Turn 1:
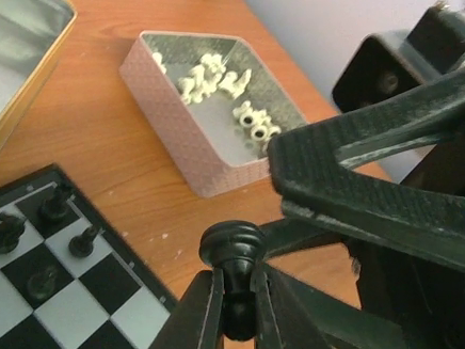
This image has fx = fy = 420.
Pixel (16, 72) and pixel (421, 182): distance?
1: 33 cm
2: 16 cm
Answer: 1
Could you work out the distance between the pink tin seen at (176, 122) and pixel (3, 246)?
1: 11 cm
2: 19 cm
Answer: 2
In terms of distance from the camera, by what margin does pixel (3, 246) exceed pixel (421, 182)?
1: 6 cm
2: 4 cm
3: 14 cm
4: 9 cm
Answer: 4
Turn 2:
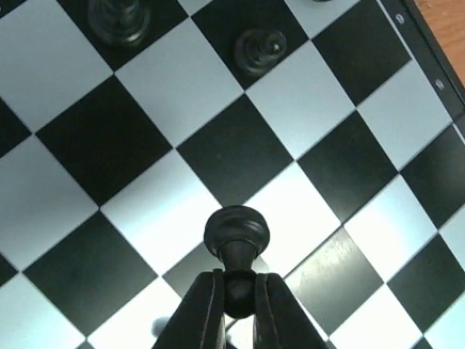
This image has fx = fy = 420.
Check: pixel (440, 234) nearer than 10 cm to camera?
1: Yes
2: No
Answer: 2
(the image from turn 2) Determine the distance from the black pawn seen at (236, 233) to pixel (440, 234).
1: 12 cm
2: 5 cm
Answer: 1
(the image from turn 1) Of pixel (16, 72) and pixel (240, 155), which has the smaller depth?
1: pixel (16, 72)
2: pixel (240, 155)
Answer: 1
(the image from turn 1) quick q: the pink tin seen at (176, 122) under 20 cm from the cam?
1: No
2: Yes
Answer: 1
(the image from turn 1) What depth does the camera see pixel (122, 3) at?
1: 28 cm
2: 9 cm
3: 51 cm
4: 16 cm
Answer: 3
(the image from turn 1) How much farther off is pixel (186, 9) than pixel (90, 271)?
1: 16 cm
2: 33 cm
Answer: 2
